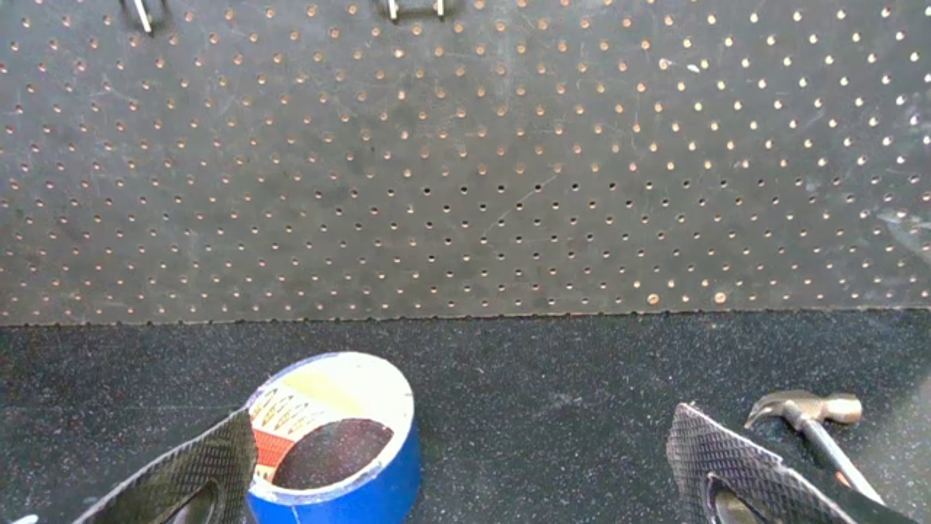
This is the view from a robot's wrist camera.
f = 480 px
> How far am I from the blue tape roll near <333, 440>, measured at the fingertips? Answer in cm. Format: JSON
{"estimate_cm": 20.6}
> Please estimate how far the hammer near <808, 417> lies ahead of the gripper tips along its pointing axis. Answer in cm. Format: JSON
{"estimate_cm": 11.9}
> What's the image-vertical offset of the hammer near <808, 417> from the gripper's line in the wrist camera? Answer in cm. Format: JSON Use signs: + is up.
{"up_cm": -12.1}
> sideways move needed to align with the hammer near <808, 417>? Answer in cm. Format: JSON Use signs: + is left.
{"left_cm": -18.6}
